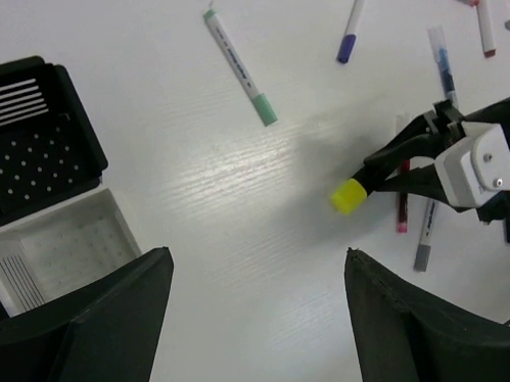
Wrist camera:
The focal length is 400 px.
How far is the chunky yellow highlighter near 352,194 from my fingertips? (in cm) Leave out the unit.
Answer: 28.4
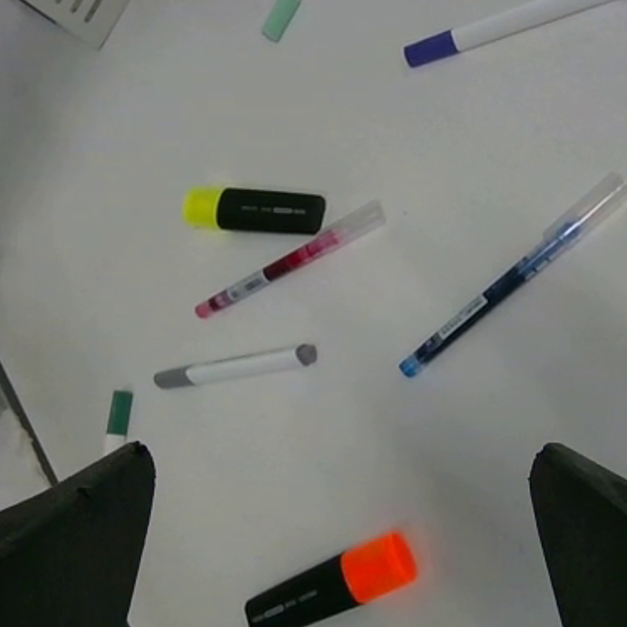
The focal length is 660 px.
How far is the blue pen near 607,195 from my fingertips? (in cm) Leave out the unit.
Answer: 22.6
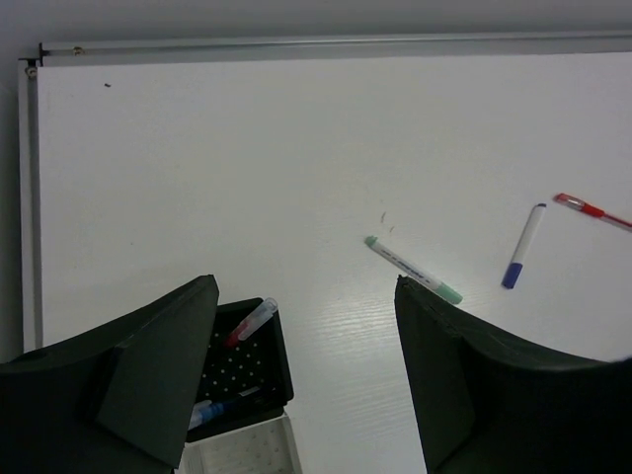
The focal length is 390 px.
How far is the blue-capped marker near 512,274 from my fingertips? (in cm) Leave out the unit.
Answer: 37.9
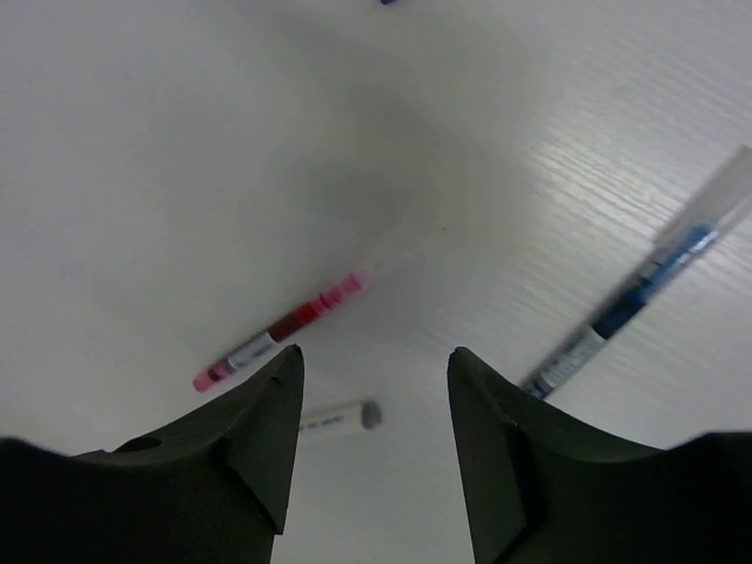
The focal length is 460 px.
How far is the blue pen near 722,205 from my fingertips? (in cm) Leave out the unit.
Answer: 13.8
